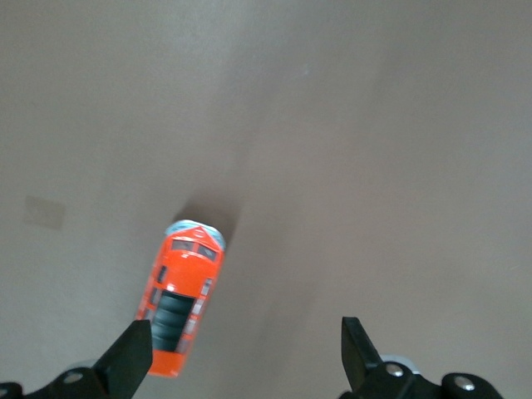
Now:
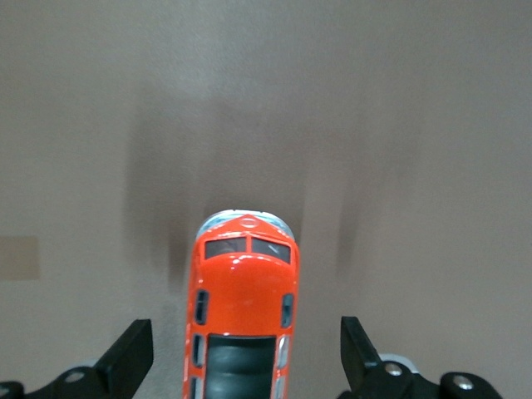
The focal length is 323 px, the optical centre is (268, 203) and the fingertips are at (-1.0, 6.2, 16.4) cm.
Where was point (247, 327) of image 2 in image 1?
[182, 290]
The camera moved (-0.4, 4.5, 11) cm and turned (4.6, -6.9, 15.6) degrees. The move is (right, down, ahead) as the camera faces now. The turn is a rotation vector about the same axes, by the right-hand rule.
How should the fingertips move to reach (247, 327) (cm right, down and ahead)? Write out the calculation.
In image 1: (182, 290)
Lens distortion: small
Without the rotation = (182, 290) rotated by (-4.6, 6.9, -15.6) degrees = (250, 331)
Shift in y = 331 − 327 = 4 px, too small to triangulate
Estimated depth ≈ 12.4 cm
Right of the camera = (x − centre x) × depth ÷ focal length = (247 − 268) × 12.4 ÷ 323 = -0.8 cm
Down from the camera = (y − centre y) × depth ÷ focal length = (327 − 203) × 12.4 ÷ 323 = 4.8 cm
Offset = (right, down, depth) − fingertips = (-0.8, 4.8, 12.4) − (-1.0, 6.2, 16.4) = (0.2, -1.4, -4.0) cm
Between the fingers? maybe
